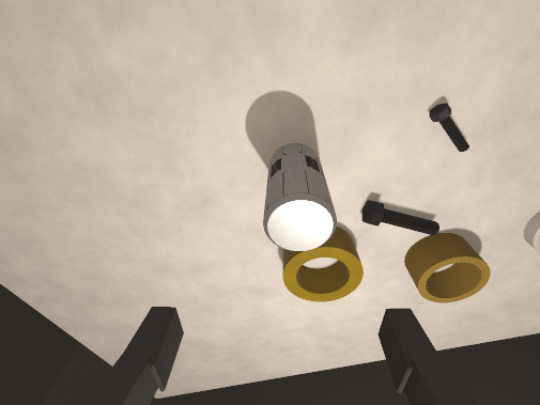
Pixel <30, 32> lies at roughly 25.7 centimeters from the camera.
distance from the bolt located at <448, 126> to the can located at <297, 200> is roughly 20.8 centimeters
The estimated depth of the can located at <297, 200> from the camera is 21.3 centimeters.
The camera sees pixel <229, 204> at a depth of 36.9 centimeters.
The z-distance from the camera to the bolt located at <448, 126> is 27.6 centimeters.
